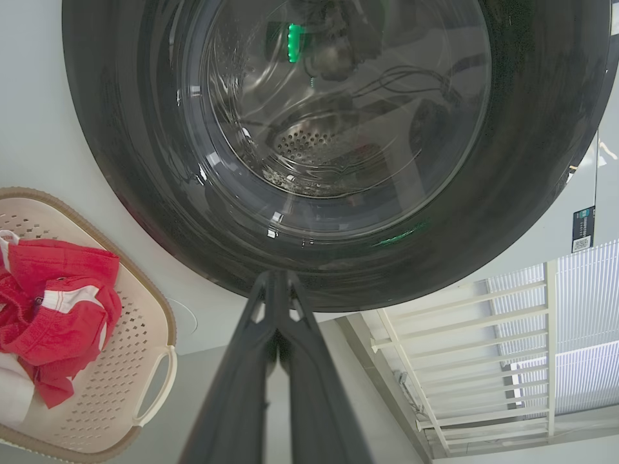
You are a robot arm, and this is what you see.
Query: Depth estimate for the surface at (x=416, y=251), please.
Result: It's 37 centimeters away.
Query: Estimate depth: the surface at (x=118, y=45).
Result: Around 26 centimeters.
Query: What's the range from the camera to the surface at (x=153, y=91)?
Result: The camera is 29 centimeters from the surface at (x=153, y=91).
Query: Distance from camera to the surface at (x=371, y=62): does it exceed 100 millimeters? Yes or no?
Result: Yes.
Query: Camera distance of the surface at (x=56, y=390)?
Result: Around 37 centimeters.
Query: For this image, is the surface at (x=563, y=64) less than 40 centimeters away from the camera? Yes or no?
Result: Yes.
